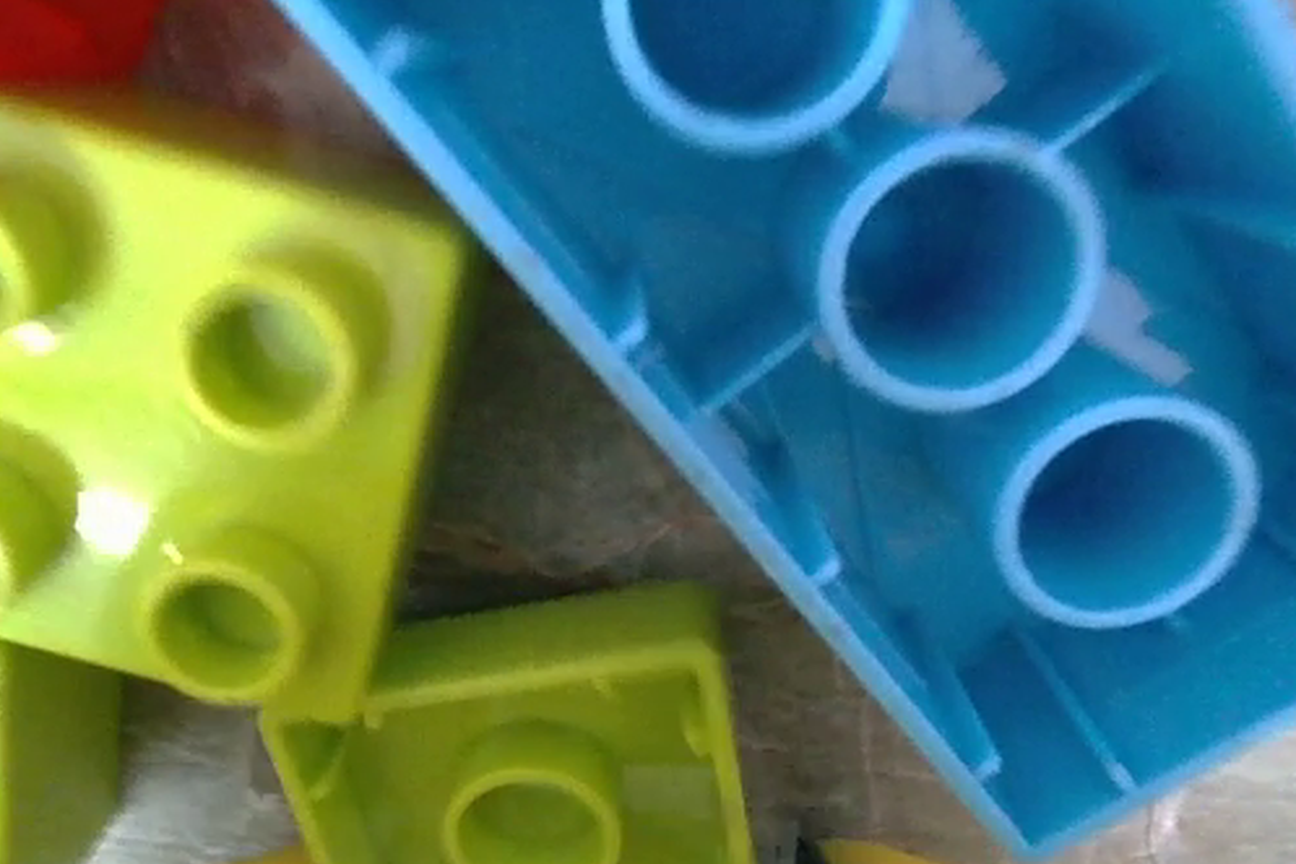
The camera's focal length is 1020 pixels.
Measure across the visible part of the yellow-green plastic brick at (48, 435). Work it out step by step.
Real span ≈ 3.2 cm
Edges: (0, 637), (127, 105)
Span in pixels = sqrt((127 - 0)^2 + (637 - 105)^2) = 547 px
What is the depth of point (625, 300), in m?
0.05
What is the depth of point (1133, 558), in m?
0.06
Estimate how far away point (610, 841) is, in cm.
6.6
